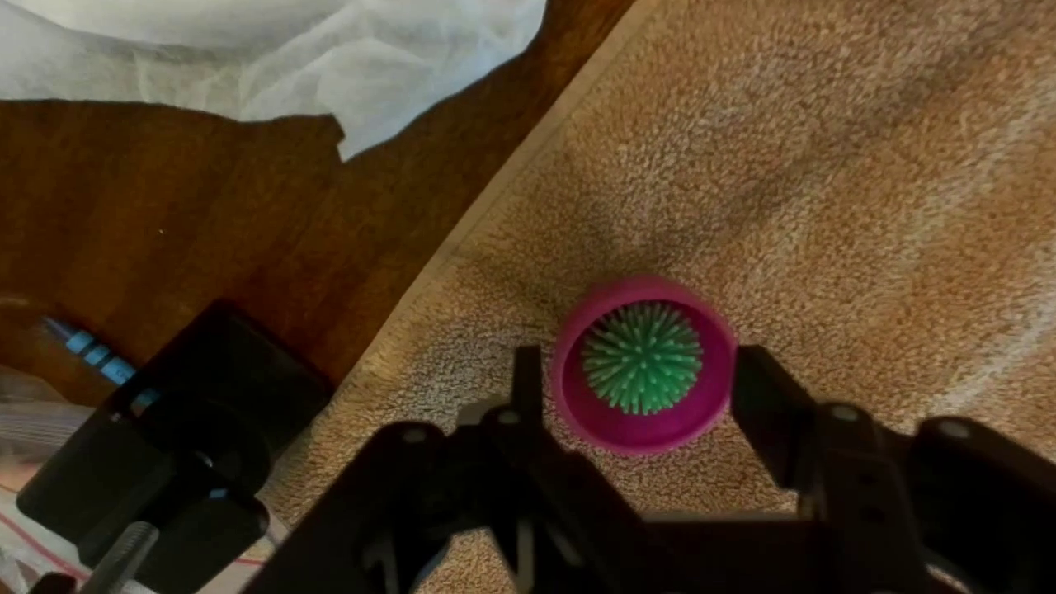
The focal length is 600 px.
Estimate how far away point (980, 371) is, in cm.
22.8
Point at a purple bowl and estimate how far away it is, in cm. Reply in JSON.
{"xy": [643, 433], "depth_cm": 19.6}
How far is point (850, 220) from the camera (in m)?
0.20
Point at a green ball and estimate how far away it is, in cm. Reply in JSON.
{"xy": [642, 358], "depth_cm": 18.4}
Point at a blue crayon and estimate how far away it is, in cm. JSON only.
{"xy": [100, 355], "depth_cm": 21.7}
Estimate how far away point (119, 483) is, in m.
0.16
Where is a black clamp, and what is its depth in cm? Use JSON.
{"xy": [222, 436], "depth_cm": 18.3}
